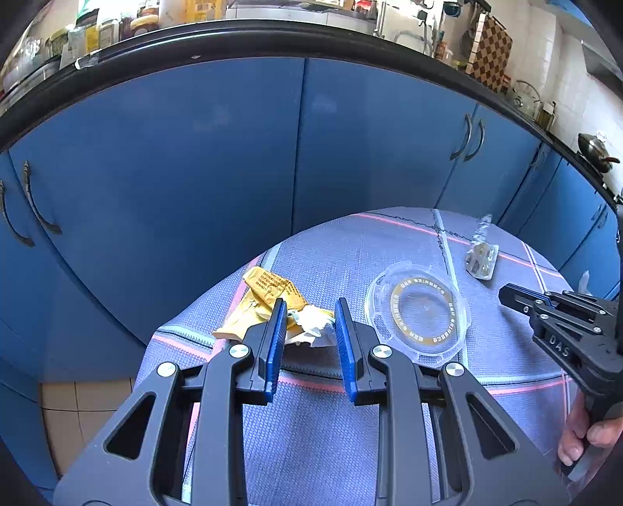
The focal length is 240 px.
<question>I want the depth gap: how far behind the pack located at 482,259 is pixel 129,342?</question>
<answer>approx. 207 millimeters</answer>
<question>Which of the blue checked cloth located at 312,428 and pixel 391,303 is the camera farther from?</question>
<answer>pixel 391,303</answer>
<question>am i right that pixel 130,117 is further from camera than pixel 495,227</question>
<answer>no</answer>
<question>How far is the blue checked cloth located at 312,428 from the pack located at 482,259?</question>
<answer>approx. 213 millimeters</answer>
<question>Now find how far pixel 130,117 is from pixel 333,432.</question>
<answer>approx. 303 millimeters</answer>
